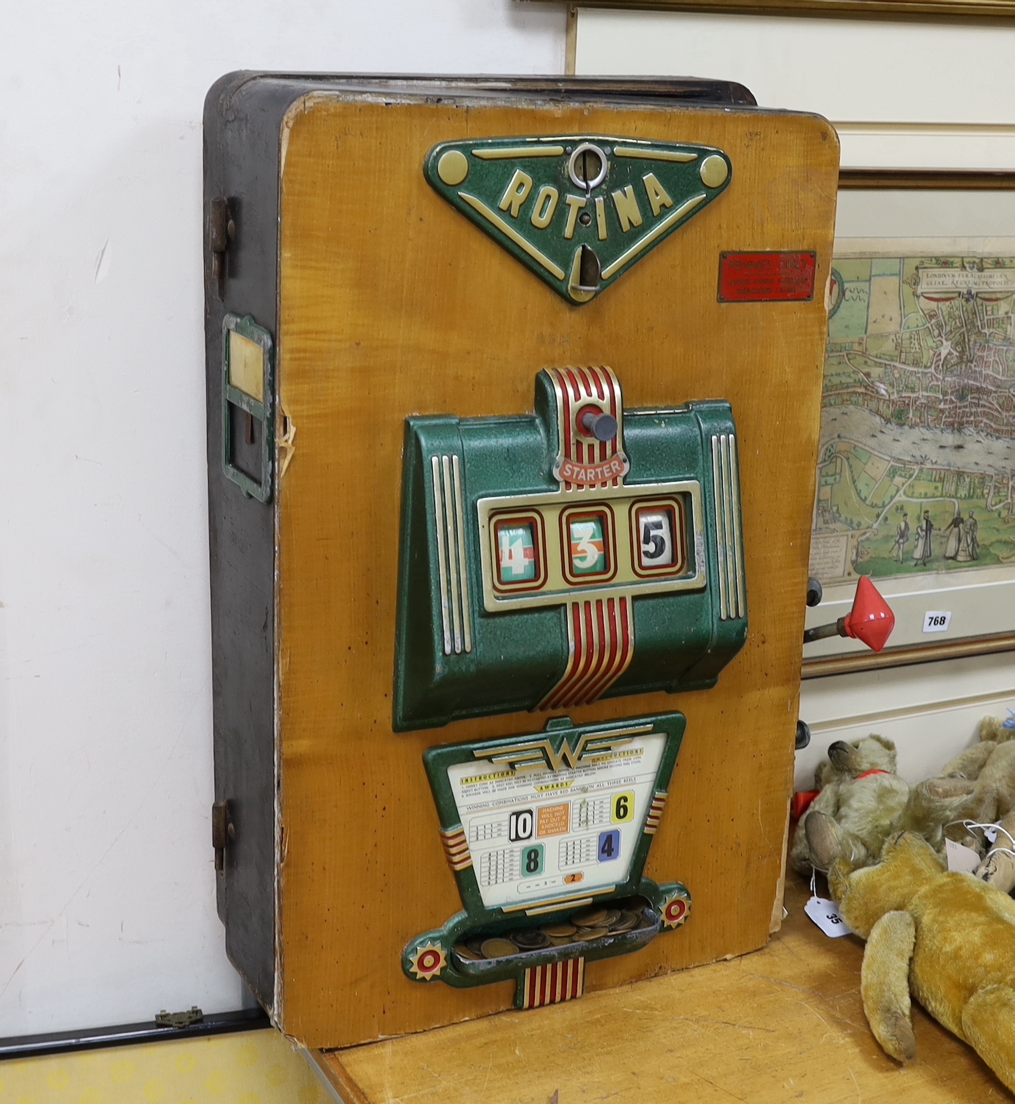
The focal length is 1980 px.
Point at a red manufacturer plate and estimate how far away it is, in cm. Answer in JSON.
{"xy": [766, 277], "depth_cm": 149.0}
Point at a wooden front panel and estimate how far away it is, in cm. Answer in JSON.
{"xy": [469, 360], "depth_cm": 140.9}
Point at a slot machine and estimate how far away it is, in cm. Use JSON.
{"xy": [503, 530], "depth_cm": 140.6}
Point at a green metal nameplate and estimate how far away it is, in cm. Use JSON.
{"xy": [577, 199], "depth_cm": 139.7}
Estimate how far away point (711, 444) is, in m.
1.471
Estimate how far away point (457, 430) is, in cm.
139.7
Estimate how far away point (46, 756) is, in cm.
162.8
